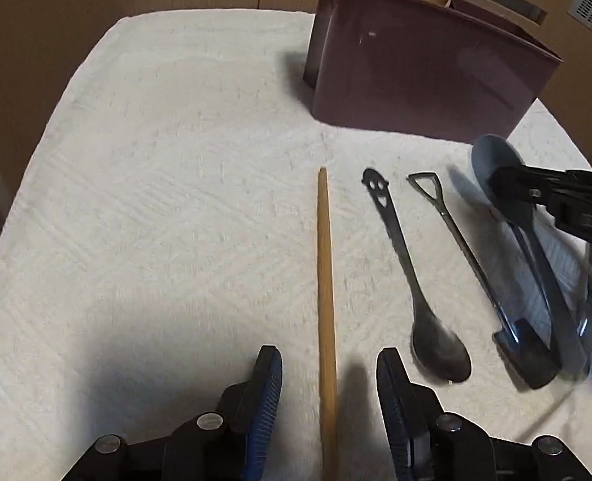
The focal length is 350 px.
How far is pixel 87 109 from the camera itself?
8.40 inches

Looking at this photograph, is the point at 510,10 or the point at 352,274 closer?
the point at 352,274

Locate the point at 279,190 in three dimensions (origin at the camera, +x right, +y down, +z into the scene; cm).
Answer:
(-0.9, -2.8, 19.2)

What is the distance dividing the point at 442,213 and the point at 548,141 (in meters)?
0.24

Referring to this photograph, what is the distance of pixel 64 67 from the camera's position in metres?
0.38

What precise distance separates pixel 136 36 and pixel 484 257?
1.219ft

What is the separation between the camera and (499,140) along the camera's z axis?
7.45 inches

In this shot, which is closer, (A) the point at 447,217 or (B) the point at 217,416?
(B) the point at 217,416

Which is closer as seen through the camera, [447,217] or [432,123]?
[447,217]

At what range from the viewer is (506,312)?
16.6 cm

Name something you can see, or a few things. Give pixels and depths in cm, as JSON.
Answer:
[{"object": "black spoon", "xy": [416, 289], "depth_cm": 16.7}, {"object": "maroon bin", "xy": [416, 69], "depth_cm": 19.6}, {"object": "shovel-handled spoon", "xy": [467, 255], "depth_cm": 18.6}, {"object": "wooden stick", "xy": [327, 334], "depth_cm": 14.7}, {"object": "grey-blue spoon", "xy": [526, 228], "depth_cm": 20.0}, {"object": "white towel", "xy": [145, 199], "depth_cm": 17.6}]

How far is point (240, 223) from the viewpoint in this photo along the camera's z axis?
0.575 ft

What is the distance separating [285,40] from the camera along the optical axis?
1.034 feet

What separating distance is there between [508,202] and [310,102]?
159 mm

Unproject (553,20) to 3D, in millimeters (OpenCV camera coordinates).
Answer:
(415, -385, 371)

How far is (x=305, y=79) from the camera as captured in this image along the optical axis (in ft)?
0.87

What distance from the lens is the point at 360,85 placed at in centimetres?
20.7

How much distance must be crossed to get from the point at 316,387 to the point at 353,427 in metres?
0.02
